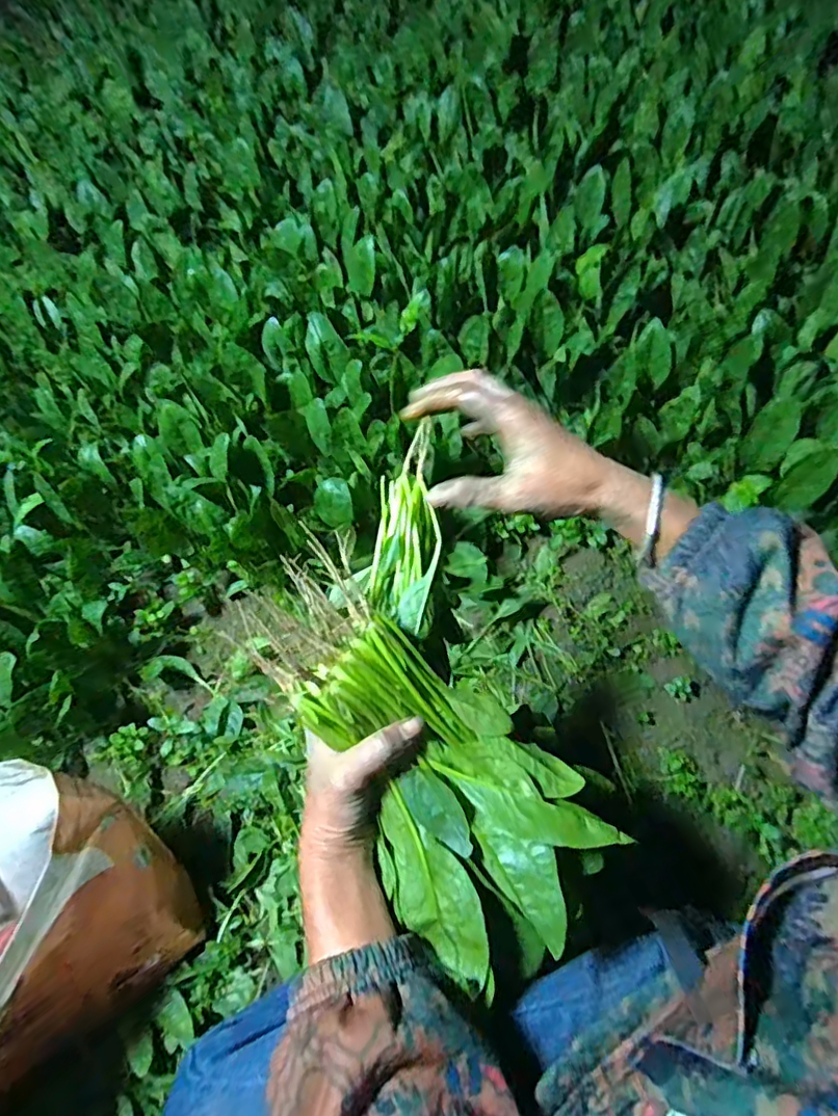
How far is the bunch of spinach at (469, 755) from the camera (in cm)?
40.1
